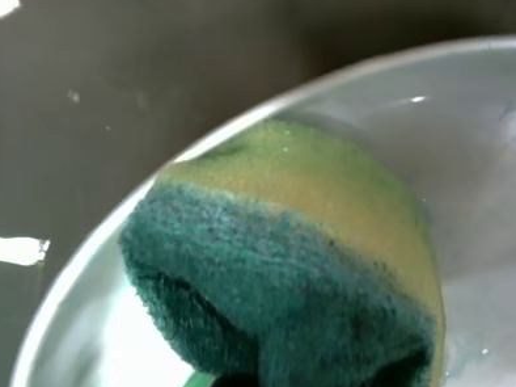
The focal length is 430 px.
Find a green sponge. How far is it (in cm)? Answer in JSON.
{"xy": [276, 247], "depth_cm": 6.7}
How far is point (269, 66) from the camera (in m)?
0.080
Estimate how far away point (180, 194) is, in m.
0.072
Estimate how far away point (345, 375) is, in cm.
6.7
